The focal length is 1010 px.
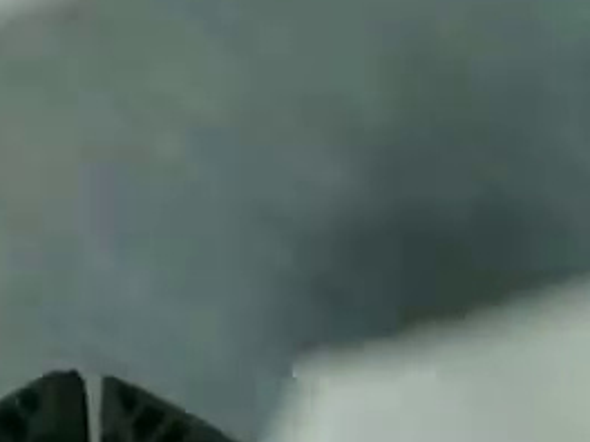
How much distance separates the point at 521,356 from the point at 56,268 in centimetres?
15.0

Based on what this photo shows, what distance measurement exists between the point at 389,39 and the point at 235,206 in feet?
0.269

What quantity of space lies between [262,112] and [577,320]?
0.404 ft

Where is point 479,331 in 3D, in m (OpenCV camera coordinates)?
(0.053, 0.033, 0.307)

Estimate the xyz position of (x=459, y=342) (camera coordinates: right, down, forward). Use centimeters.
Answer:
(4.8, 3.6, 30.7)

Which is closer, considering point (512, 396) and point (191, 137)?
point (512, 396)

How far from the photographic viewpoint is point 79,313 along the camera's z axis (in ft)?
1.070

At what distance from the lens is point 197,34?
0.375 metres

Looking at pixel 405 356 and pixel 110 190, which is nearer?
pixel 405 356

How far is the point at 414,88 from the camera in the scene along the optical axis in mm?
350

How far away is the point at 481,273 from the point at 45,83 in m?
0.174

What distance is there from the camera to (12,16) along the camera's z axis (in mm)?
393

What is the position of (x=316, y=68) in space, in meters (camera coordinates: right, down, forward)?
(0.007, -0.054, 0.360)

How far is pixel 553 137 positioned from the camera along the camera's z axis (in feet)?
1.097

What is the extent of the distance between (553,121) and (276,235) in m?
0.094

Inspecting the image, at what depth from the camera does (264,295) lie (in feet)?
1.053

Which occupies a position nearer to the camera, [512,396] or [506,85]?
[512,396]

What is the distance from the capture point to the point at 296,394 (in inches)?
12.00

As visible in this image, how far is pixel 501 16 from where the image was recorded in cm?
35.9

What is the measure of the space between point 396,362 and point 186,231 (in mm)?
82

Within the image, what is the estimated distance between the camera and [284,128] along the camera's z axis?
349mm
